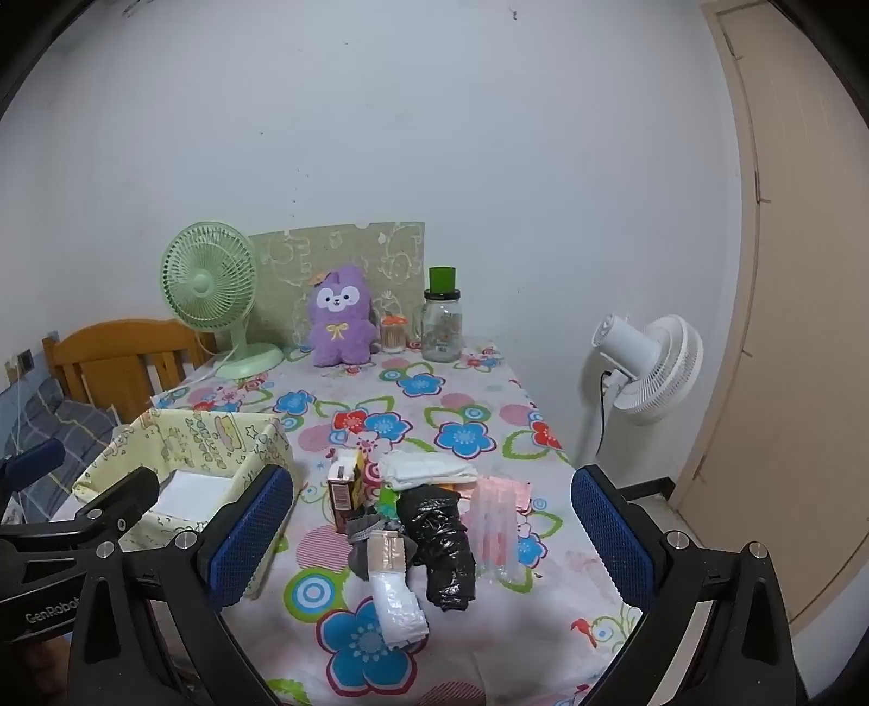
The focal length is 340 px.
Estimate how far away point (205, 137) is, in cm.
53.0
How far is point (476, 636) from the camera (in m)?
0.190
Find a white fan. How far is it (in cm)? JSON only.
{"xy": [656, 361], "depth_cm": 64.0}
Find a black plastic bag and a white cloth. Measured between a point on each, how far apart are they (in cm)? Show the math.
Black plastic bag: at (427, 508), depth ≈ 25.7 cm
White cloth: at (402, 471), depth ≈ 30.5 cm
Offset in the image plane ≈ 2.9 cm
Depth offset = 30.5 - 25.7 = 4.8 cm
Distance = sqrt(offset in the image plane^2 + depth offset^2) = sqrt(2.9^2 + 4.8^2) = 5.6 cm
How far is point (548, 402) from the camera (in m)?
0.894
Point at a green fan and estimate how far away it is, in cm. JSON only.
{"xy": [209, 265], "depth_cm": 47.8}
